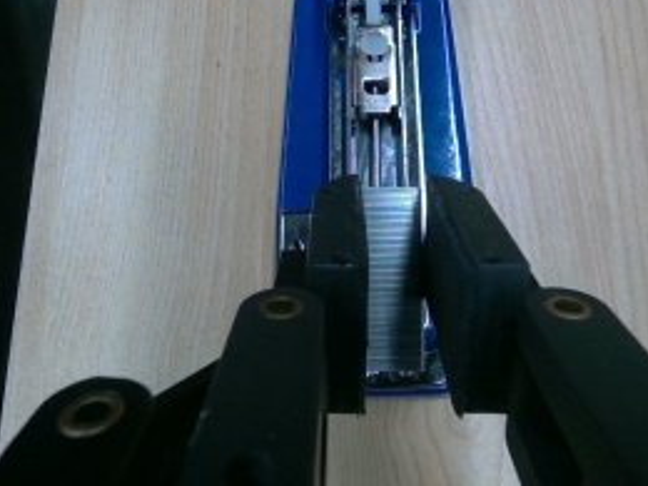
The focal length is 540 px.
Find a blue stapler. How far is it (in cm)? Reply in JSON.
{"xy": [377, 130], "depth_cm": 14.1}
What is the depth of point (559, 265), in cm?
15.9
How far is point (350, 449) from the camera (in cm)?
14.9
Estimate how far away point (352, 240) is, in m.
0.082
